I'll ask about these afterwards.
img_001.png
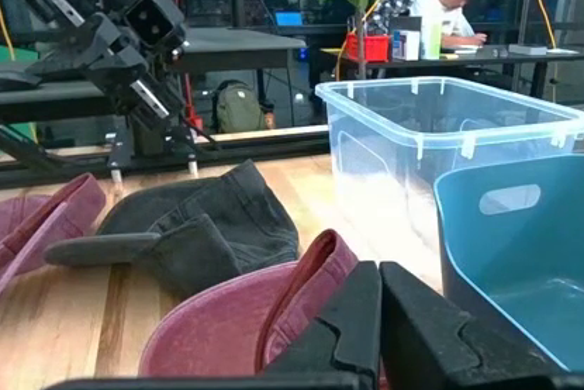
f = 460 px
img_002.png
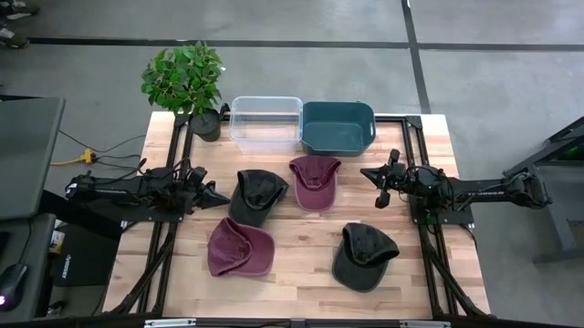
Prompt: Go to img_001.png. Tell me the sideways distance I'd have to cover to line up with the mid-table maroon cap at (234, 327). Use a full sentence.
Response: The lateral shift required before the jaws line up with the mid-table maroon cap at (234, 327) is 86mm left.

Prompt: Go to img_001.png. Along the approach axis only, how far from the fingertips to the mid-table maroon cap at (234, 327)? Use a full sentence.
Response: The axial distance from the jaws to the mid-table maroon cap at (234, 327) is 172mm.

